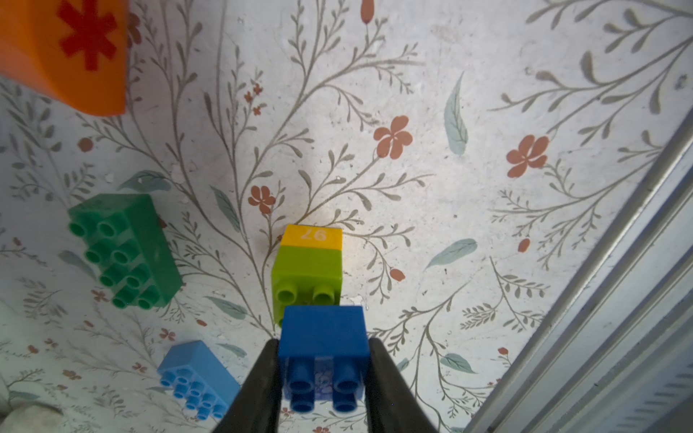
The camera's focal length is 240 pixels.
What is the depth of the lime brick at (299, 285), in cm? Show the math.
Real size ≈ 3.1 cm
Opposite edges: (272, 285), (341, 285)
Apparent size = 341 - 272 = 69 px
Depth = focal length × real size / apparent size = 240 × 3.1 / 69 = 10.8 cm
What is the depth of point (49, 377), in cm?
24.0
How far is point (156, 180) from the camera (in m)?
0.127
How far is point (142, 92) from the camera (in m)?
0.107
